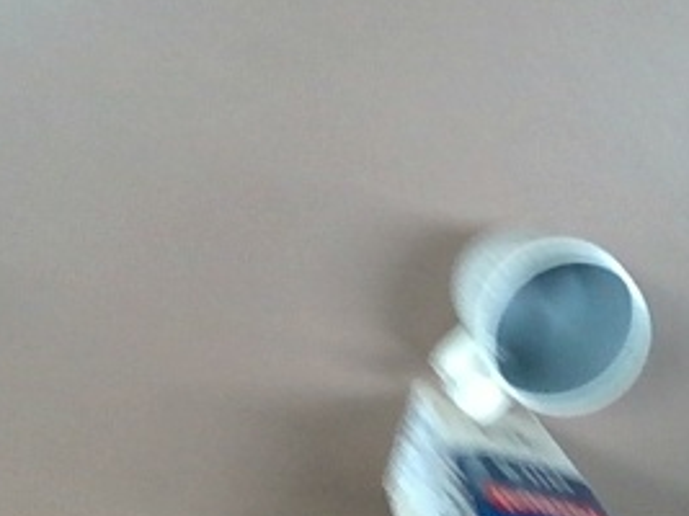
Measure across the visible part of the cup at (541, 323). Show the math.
True size ≈ 9.0 cm
Edge pixels: (541, 236), (541, 414)
Size in pixels = 414 - 236 = 178 px
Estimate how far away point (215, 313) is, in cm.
58.1
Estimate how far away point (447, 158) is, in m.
0.57
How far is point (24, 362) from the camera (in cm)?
58.0
